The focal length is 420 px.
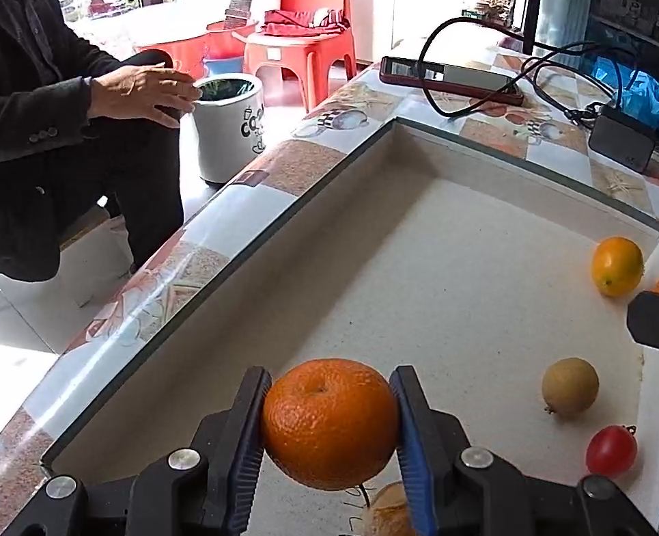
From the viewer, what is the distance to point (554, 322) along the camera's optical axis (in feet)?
0.643

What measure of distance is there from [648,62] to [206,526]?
204.4cm

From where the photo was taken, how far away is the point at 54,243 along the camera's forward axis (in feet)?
2.236

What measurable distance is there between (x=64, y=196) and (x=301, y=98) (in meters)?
1.098

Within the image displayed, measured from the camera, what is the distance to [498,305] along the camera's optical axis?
205 millimetres

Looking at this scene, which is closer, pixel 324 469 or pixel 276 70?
pixel 324 469

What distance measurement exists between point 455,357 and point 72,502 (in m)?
0.162

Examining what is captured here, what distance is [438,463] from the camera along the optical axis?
0.074 m

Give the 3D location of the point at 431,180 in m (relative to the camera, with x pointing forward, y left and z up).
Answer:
(0.280, -0.071, 0.060)

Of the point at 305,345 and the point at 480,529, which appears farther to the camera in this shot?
the point at 305,345

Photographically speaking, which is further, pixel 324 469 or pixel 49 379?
pixel 49 379

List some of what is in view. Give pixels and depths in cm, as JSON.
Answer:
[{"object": "white tray", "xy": [530, 174], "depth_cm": 24.7}, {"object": "cherry tomato", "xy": [609, 449], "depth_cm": 12.9}, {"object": "papery husked fruit", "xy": [394, 521], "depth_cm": 11.3}, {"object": "yellow citrus", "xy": [619, 266], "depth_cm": 19.1}, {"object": "brown round fruit", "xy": [570, 387], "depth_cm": 14.6}]

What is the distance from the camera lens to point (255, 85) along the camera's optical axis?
108.1 cm

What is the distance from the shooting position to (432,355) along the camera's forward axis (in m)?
0.183

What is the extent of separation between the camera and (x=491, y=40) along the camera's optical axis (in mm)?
572

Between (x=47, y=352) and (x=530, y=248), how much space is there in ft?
3.309

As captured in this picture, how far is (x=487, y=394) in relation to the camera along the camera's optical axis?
0.169 meters

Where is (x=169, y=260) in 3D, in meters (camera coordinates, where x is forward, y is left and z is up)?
(0.223, 0.089, 0.005)
